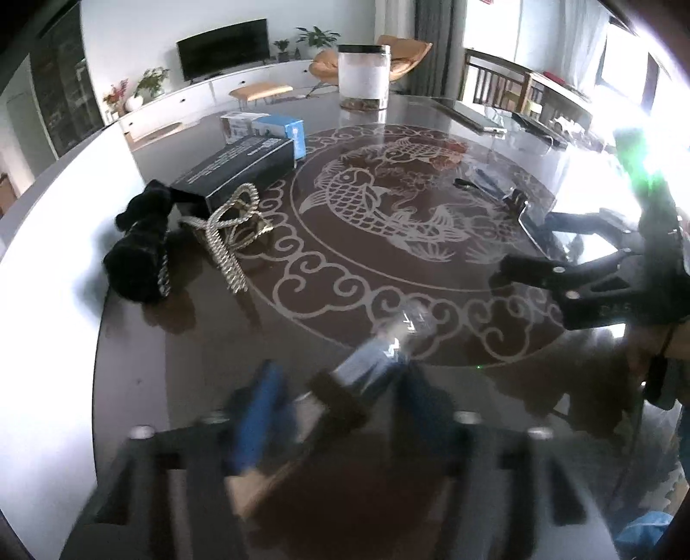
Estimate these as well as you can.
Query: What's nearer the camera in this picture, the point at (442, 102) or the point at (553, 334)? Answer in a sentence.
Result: The point at (553, 334) is closest.
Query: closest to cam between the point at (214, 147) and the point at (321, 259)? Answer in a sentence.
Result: The point at (321, 259) is in front.
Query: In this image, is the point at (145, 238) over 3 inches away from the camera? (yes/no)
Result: Yes
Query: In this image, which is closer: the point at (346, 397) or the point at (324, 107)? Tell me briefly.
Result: The point at (346, 397), I think.
